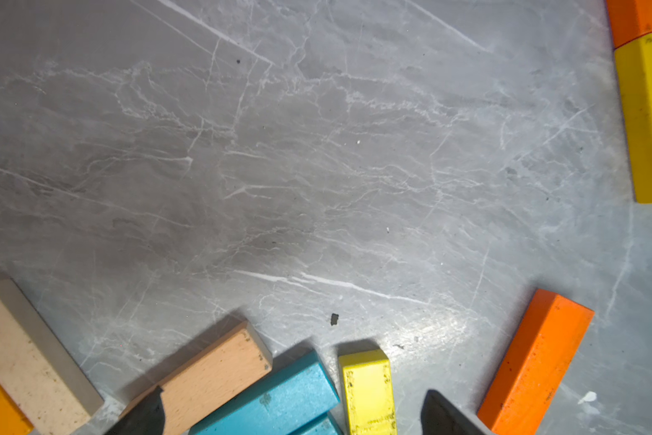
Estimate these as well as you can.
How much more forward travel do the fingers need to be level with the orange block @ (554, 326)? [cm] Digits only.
7
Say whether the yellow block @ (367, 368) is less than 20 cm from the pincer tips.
yes
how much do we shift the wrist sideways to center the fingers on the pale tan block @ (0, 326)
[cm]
16 to the left
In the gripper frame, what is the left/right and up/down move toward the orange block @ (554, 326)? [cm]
16 to the right / 3 down
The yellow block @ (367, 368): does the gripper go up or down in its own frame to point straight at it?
down
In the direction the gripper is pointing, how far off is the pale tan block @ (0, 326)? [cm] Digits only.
6
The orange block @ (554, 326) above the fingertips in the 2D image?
yes
